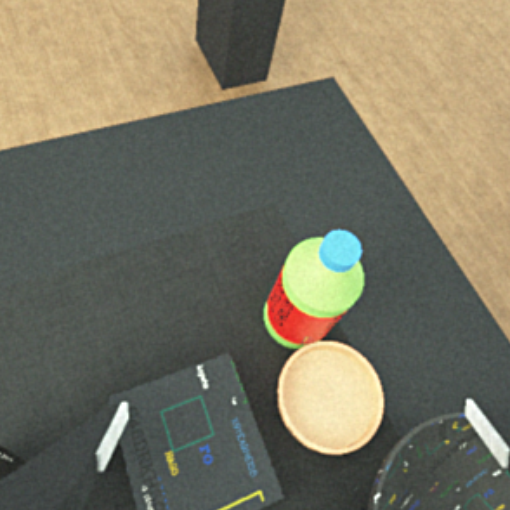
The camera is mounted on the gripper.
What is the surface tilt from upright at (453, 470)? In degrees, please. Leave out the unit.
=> 54
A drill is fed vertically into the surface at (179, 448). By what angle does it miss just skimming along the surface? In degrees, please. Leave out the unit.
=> 90
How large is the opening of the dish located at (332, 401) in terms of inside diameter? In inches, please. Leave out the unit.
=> 3.6
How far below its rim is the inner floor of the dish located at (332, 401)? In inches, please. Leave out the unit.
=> 0.5
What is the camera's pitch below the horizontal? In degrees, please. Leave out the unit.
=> 62
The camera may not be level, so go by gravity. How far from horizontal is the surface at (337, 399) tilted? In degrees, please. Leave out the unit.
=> 0
